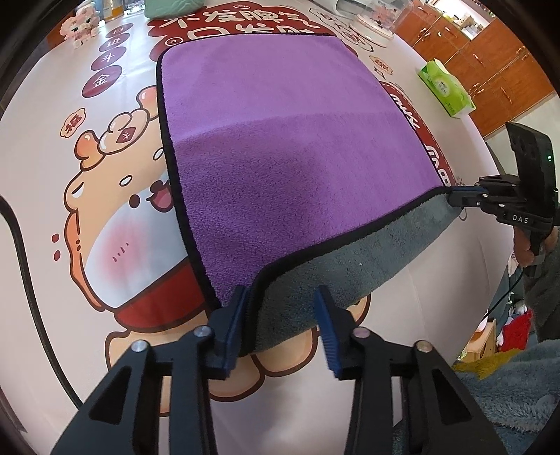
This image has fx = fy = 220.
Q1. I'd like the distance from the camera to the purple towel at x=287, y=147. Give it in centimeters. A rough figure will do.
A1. Looks like 16cm.

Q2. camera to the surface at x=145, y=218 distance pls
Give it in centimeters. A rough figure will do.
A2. I'd estimate 12cm.

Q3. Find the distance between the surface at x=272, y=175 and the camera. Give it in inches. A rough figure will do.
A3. 6in.

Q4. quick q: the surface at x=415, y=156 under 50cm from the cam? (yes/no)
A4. yes

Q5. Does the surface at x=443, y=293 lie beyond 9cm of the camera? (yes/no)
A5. yes

